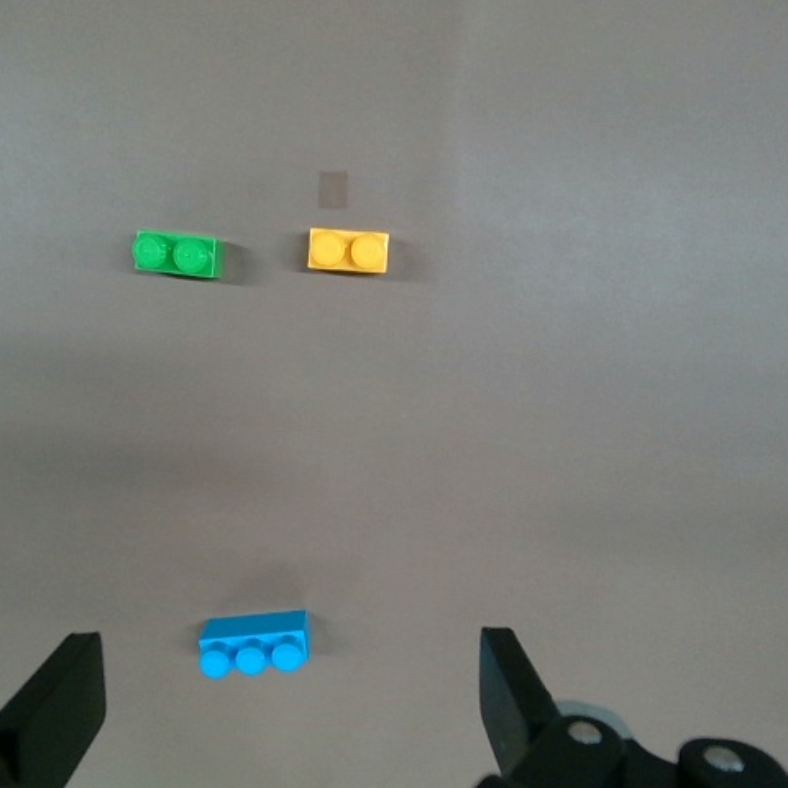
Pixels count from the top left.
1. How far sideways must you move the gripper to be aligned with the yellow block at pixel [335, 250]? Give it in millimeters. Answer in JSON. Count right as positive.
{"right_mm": 10}
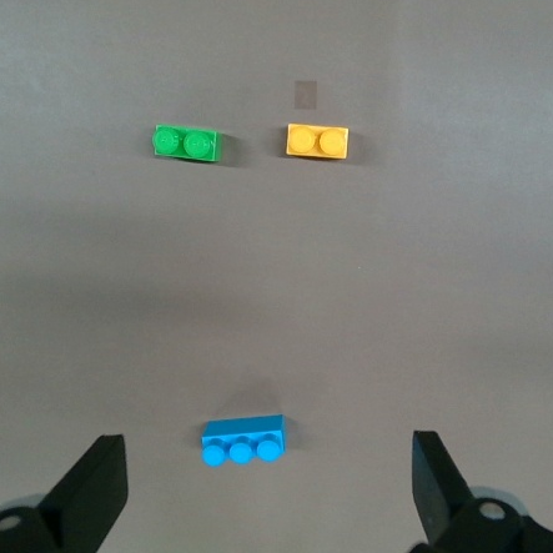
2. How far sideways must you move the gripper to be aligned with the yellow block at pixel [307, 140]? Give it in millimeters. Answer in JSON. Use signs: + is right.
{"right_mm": 15}
